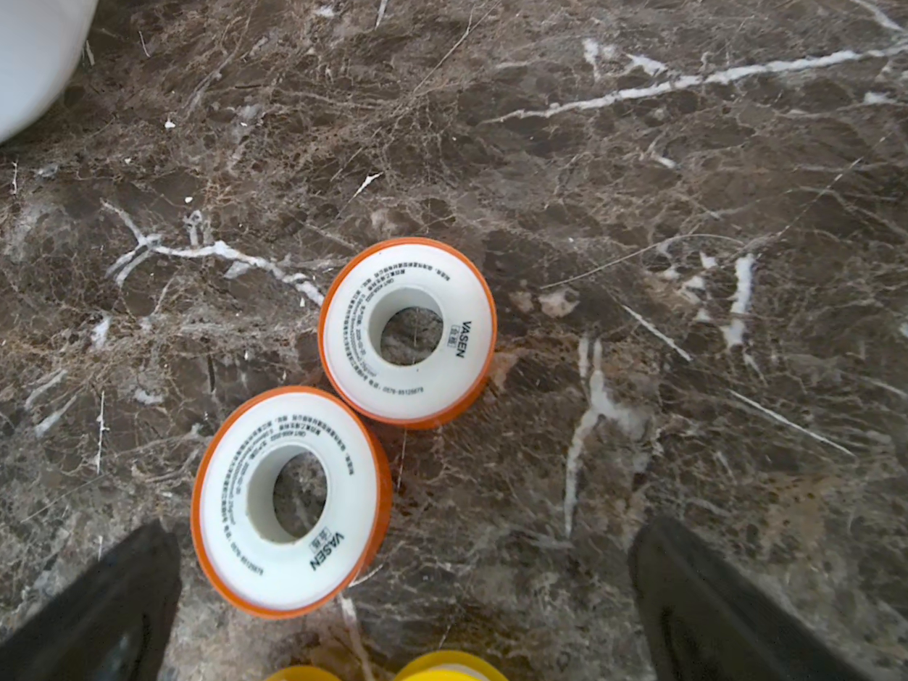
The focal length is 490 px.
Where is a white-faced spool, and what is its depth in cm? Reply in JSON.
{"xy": [409, 273], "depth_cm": 20.3}
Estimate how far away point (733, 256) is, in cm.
20.5
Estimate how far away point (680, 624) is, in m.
0.082
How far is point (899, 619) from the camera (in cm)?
15.2
